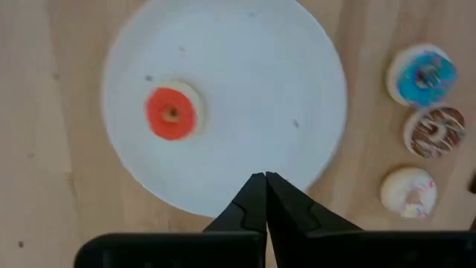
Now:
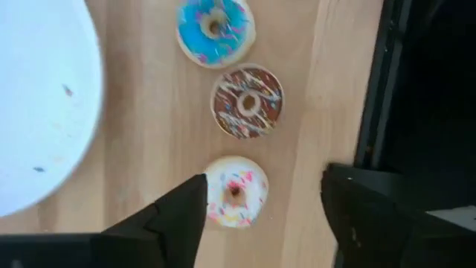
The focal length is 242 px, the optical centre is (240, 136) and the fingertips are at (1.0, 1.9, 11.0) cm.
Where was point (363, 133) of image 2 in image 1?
out of view
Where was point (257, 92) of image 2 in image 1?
[448, 126]
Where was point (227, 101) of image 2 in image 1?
[426, 133]
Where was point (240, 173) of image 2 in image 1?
[426, 182]
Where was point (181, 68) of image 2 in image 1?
[382, 104]
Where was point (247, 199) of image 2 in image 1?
[422, 199]
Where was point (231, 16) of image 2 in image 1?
[441, 71]
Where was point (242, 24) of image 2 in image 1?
[451, 77]
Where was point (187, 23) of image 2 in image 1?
[409, 79]
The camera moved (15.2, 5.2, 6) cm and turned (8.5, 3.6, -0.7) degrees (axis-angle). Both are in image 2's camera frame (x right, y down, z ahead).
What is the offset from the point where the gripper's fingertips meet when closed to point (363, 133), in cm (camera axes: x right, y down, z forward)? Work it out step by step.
Match in image 1: out of view, so can't triangulate
Depth ≈ 17.7 cm
Right of the camera = (x − centre x) × depth ÷ focal length = (363 − 240) × 17.7 ÷ 242 = 9.0 cm
Down from the camera = (y − centre y) × depth ÷ focal length = (133 − 136) × 17.7 ÷ 242 = -0.2 cm
From the fingertips = (right, down, depth) − fingertips = (9.0, -0.2, 17.7) − (1.0, 1.9, 11.0) = (8.0, -2.1, 6.7) cm
Between the fingers? no
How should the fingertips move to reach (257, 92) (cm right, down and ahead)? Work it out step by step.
Match in image 1: (448, 126)
Lens distortion: small
Without the rotation = (448, 126) rotated by (-8.5, -3.6, 0.7) degrees = (424, 164)
Disparity in x = 424 − 257 = 167 px
Pixels from centre = 424 − 240 = 184 px
Depth = (focal length × move right − pixels from centre × move ahead) ÷ disparity = (242 × 15.2 − 184 × 6) ÷ 167 = (3678.4 − 1104) ÷ 167 = 2574.4 ÷ 167 = 15.4 cm
Right of the camera = (x − centre x) × depth ÷ focal length = (257 − 240) × 15.4 ÷ 242 = 1.1 cm
Down from the camera = (y − centre y) × depth ÷ focal length = (92 − 136) × 15.4 ÷ 242 = -2.8 cm
From the fingertips = (right, down, depth) − fingertips = (1.1, -2.8, 15.4) − (1.0, 1.9, 11.0) = (0.1, -4.7, 4.4) cm
Between the fingers? no
